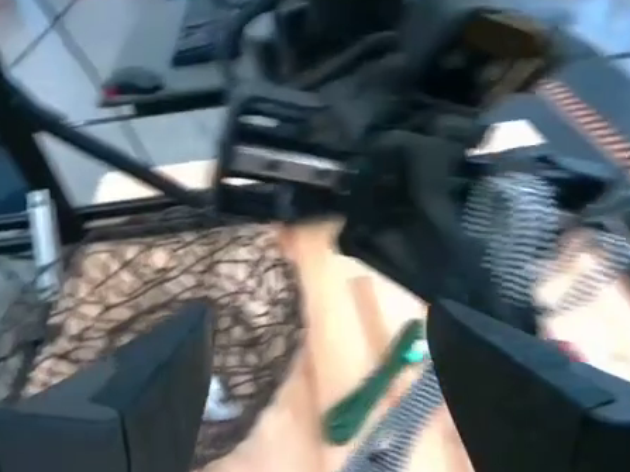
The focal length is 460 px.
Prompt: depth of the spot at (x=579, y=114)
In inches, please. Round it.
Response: Approx. 94 in

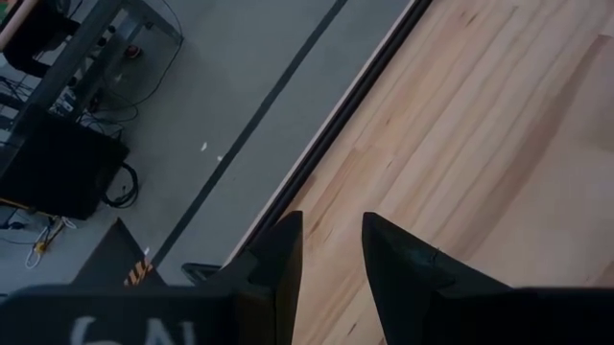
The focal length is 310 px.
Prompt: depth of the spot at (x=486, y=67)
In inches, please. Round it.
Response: Approx. 18 in

